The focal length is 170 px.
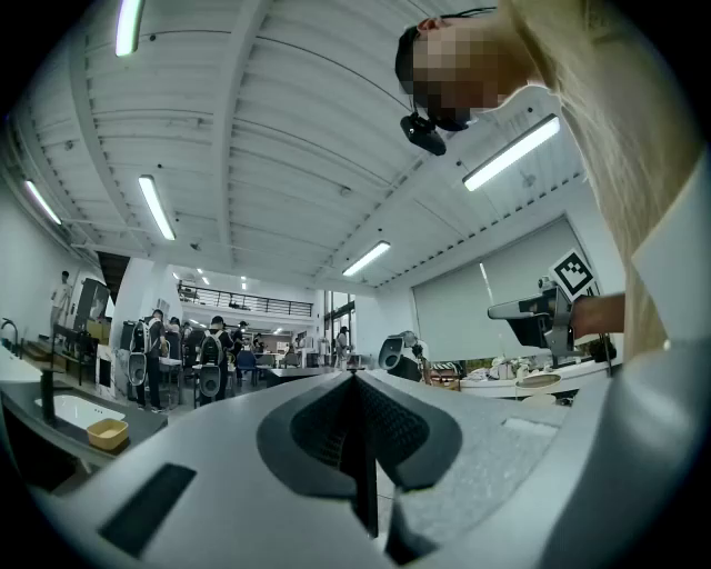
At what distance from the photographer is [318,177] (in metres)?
1.629

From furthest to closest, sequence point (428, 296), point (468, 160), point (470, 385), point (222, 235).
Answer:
point (428, 296) → point (470, 385) → point (222, 235) → point (468, 160)

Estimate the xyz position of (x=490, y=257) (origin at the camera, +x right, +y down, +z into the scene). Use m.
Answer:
(2.579, -0.557, 2.637)

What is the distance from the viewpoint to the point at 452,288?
10.529 ft

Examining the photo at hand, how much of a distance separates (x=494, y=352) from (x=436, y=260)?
7.016 ft

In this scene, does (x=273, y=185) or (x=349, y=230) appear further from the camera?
(x=349, y=230)

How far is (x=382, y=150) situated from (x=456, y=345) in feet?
11.351

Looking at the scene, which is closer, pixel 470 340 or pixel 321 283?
pixel 470 340

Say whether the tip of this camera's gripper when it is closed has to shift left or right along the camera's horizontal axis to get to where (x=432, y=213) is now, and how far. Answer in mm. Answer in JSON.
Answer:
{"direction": "right", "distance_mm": 1149}

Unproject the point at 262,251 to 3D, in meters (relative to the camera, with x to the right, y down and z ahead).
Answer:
(-1.555, -0.603, 2.660)

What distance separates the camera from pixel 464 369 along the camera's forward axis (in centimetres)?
269.9

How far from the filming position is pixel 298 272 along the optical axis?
3.679 metres

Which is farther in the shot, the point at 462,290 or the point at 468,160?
the point at 462,290

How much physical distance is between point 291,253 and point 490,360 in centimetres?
415.1

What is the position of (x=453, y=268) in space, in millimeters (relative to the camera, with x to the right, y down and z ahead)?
(2034, -374, 3111)

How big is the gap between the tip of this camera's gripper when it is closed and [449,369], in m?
3.363

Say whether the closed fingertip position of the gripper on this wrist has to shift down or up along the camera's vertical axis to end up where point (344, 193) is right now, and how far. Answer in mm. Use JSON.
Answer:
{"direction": "up", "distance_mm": 1151}

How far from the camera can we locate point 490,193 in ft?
5.864

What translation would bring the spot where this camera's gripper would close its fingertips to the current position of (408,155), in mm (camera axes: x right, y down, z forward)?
(550, -1397, 1304)

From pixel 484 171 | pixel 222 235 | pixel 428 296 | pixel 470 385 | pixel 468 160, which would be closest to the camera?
pixel 484 171

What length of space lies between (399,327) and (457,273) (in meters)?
1.814

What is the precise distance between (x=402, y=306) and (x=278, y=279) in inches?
116.22

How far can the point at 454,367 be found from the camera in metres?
2.578

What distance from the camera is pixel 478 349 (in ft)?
8.521

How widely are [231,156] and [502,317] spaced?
2.232 metres

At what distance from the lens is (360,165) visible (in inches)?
60.13

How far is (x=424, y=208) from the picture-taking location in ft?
6.957
